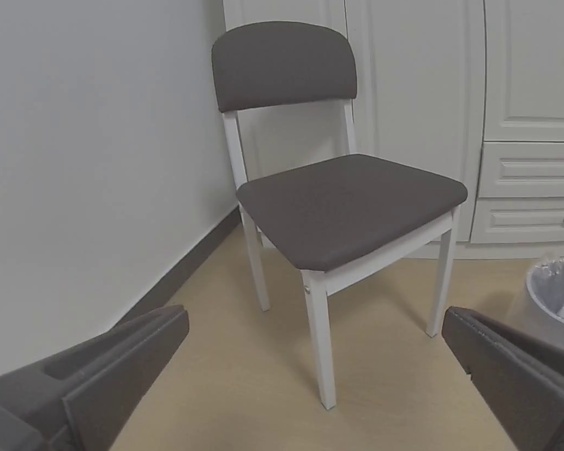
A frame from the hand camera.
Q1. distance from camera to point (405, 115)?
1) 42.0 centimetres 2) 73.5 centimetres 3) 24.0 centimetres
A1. 2

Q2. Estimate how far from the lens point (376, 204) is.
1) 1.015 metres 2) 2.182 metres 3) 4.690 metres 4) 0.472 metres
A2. 4

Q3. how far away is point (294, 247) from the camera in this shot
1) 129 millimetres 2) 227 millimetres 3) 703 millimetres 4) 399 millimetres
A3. 4

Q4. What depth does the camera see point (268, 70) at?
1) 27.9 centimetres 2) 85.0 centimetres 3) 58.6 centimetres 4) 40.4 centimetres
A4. 3

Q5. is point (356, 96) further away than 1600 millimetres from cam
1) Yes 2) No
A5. 2

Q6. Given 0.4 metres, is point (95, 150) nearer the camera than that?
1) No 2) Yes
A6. 1

